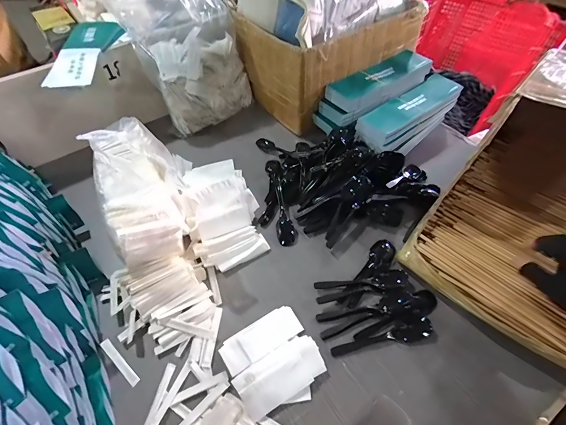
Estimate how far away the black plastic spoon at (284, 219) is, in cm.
65.1
